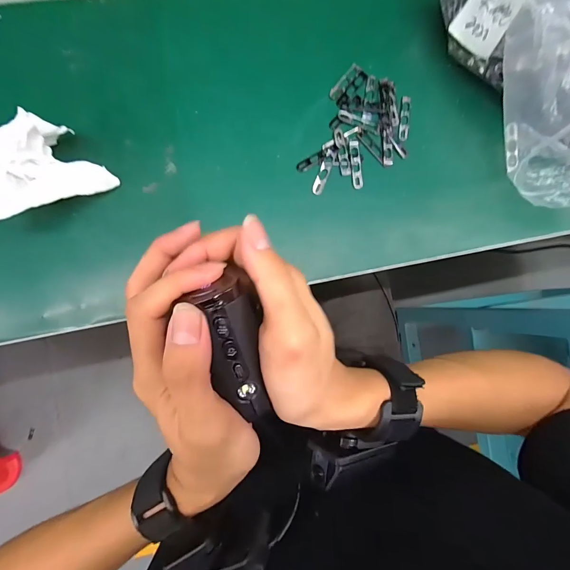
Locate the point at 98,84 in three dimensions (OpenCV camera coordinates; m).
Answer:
(-0.172, -0.185, 0.296)

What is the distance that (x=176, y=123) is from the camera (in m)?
0.296

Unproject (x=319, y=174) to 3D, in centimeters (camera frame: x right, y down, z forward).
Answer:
(3.3, -10.5, 30.5)

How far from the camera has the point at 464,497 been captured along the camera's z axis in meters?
0.229

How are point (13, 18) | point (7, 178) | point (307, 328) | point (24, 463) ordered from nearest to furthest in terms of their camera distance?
point (307, 328) → point (7, 178) → point (13, 18) → point (24, 463)

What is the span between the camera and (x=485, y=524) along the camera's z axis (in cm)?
21.5

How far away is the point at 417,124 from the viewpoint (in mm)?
319

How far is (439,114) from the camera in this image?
0.326 m

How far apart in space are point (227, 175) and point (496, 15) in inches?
10.52

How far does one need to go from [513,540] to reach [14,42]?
0.555m

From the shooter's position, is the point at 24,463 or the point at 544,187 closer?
the point at 544,187

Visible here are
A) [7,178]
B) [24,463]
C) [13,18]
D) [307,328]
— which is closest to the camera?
[307,328]

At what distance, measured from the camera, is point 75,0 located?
29.9 cm

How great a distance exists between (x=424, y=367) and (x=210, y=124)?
299 millimetres

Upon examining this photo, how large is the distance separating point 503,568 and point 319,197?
300 millimetres

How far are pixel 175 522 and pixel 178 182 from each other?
25.9cm

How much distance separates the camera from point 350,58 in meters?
0.319

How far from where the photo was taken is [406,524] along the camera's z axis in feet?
0.803

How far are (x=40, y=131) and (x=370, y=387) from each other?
1.004 ft

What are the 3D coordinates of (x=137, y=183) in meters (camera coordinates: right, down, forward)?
(-0.133, -0.092, 0.289)

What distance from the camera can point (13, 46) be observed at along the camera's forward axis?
29.2cm

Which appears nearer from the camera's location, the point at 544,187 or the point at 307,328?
the point at 307,328
